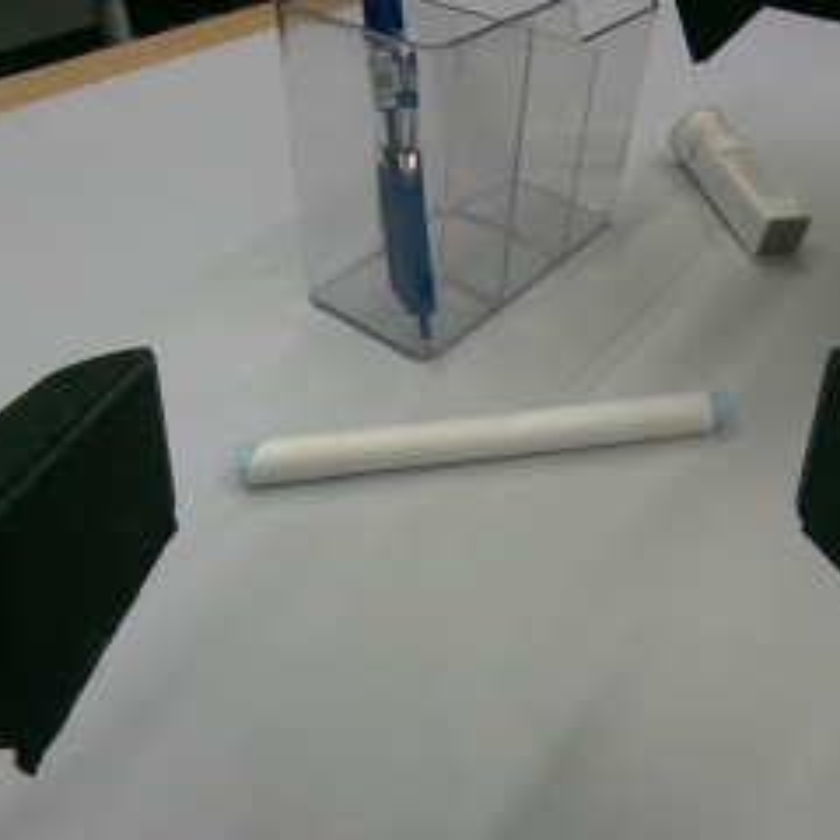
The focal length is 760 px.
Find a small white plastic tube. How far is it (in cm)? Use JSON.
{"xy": [477, 439], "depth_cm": 22.1}
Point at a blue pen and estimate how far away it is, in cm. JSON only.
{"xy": [390, 61], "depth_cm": 19.3}
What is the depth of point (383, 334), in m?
0.263
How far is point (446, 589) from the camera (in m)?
0.197
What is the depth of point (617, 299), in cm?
28.7
